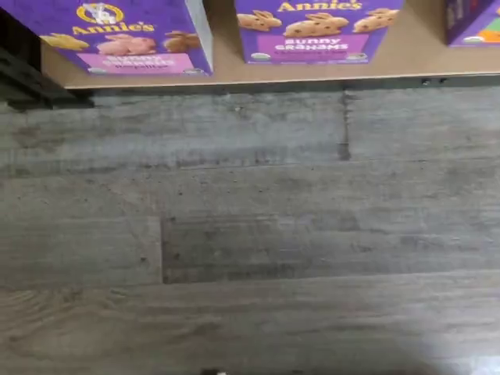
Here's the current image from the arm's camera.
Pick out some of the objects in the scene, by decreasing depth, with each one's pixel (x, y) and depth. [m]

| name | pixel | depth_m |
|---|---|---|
| brown shelf | [415, 46] | 0.528 |
| purple cracker box | [273, 31] | 0.438 |
| purple cracker box | [112, 37] | 0.407 |

